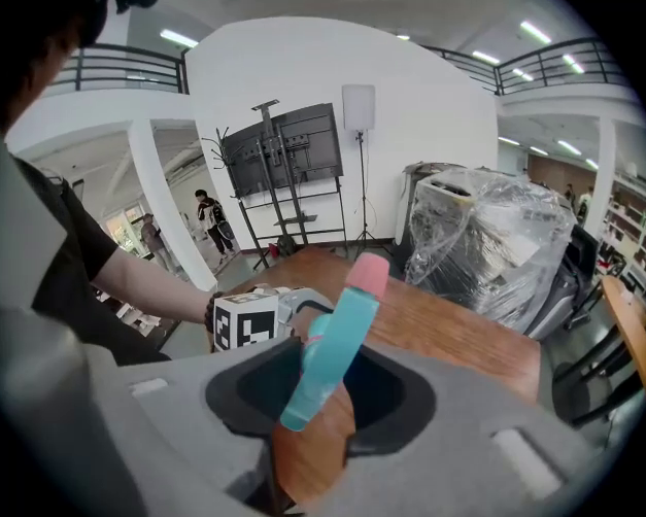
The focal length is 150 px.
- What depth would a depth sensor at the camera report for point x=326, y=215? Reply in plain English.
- The scene depth at point x=326, y=215 is 1648 mm.
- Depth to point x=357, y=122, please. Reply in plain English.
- As far as I can tell, point x=357, y=122 is 1012 mm from the camera.
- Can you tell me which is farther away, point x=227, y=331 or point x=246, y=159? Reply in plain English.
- Comparing how far point x=227, y=331 and point x=246, y=159 are from the camera, the farther is point x=246, y=159.
